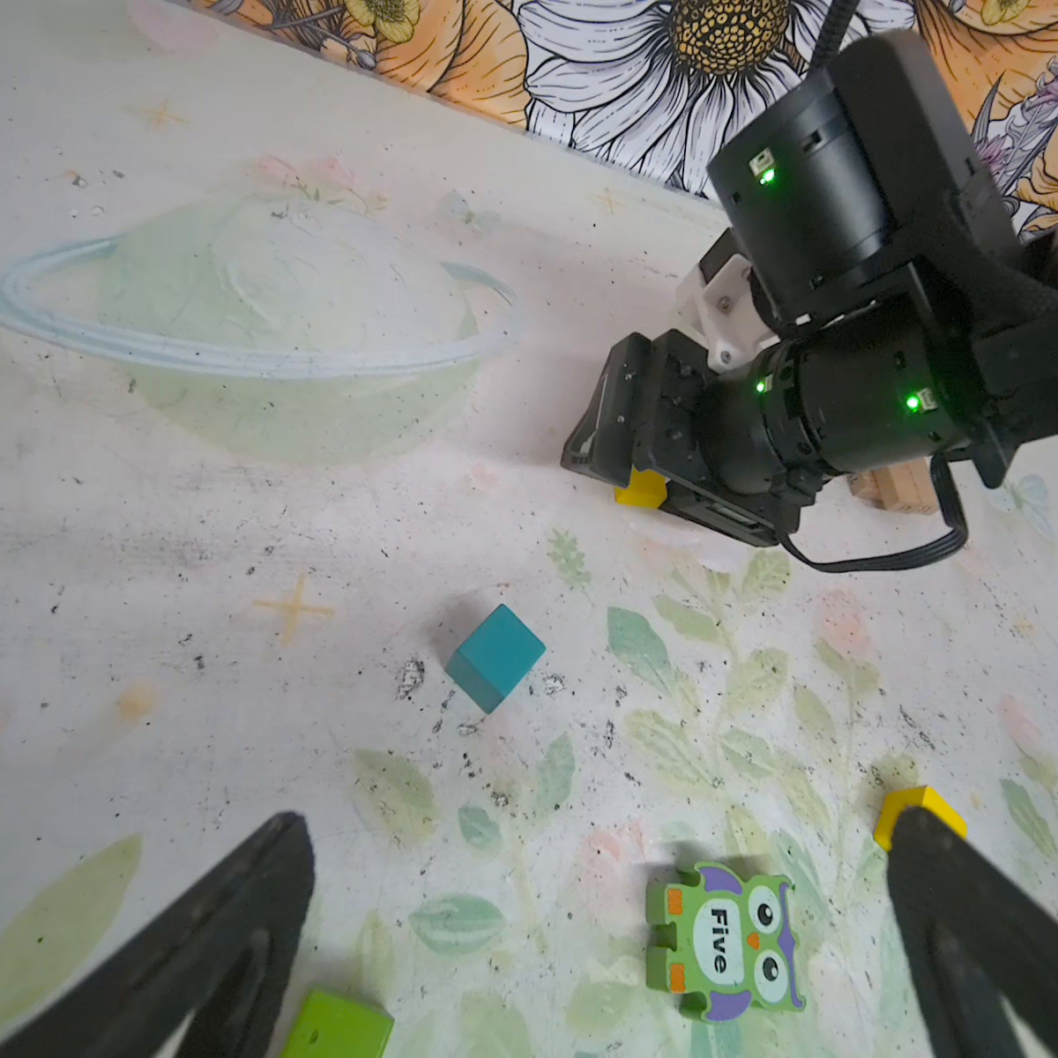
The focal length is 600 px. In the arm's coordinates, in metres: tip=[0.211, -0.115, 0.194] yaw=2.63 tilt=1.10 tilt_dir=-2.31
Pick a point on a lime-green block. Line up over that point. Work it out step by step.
Lime-green block: at (338, 1025)
Spot straight below the gripper: (413, 906)
Offset right in the image ≈ -0.023 m
Offset up in the image ≈ -0.031 m
Image right, in the arm's axes = (cos(yaw), sin(yaw)) = (cos(2.63), sin(2.63)) = (-0.872, 0.490)
Image up, in the arm's axes = (-sin(yaw), cos(yaw)) = (-0.490, -0.872)
Move = offset right · image right + offset up · image up = -0.023 · (-0.872, 0.490) + (-0.031) · (-0.490, -0.872) = (0.035, 0.016) m
Goal = tip + move = (0.211, -0.115) + (0.035, 0.016) = (0.246, -0.099) m
Length of the move = √(0.035² + 0.016²) = 0.038 m
Lined up before the move (within 0.02 m)? 0.038 ≥ 0.02, so no
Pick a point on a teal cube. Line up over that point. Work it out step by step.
Teal cube: at (496, 658)
Spot straight below the gripper: (413, 906)
Offset right in the image ≈ 0.017 m
Offset up in the image ≈ 0.086 m
Image right, in the arm's axes = (cos(yaw), sin(yaw)) = (cos(2.63), sin(2.63)) = (-0.872, 0.490)
Image up, in the arm's axes = (-sin(yaw), cos(yaw)) = (-0.490, -0.872)
Move = offset right · image right + offset up · image up = 0.017 · (-0.872, 0.490) + 0.086 · (-0.490, -0.872) = (-0.057, -0.067) m
Goal = tip + move = (0.211, -0.115) + (-0.057, -0.067) = (0.154, -0.182) m
Length of the move = √((-0.057)² + (-0.067)²) = 0.088 m
Lined up before the move (within 0.02 m)? 0.088 ≥ 0.02, so no
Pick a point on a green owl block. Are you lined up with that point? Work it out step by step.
Green owl block: at (724, 940)
Spot straight below the gripper: (413, 906)
Offset right in the image ≈ 0.132 m
Offset up in the image ≈ -0.013 m
Image right, in the arm's axes = (cos(yaw), sin(yaw)) = (cos(2.63), sin(2.63)) = (-0.872, 0.490)
Image up, in the arm's axes = (-sin(yaw), cos(yaw)) = (-0.490, -0.872)
Move = offset right · image right + offset up · image up = 0.132 · (-0.872, 0.490) + (-0.013) · (-0.490, -0.872) = (-0.109, 0.076) m
Goal = tip + move = (0.211, -0.115) + (-0.109, 0.076) = (0.102, -0.039) m
Length of the move = √((-0.109)² + 0.076²) = 0.133 m
Lined up (within 0.02 m)? 0.133 ≥ 0.02, so no
